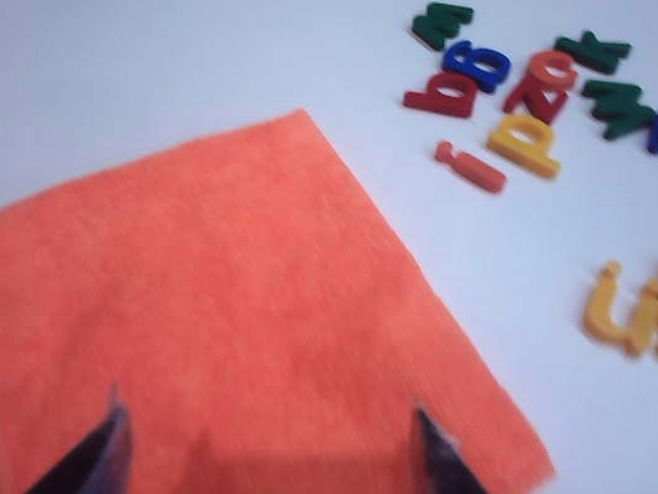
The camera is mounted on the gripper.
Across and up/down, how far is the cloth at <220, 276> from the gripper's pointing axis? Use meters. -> The gripper should go 0.027 m to the left and 0.042 m down.
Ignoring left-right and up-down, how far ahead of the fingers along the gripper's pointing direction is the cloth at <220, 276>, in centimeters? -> The cloth at <220, 276>: 8.5 cm.
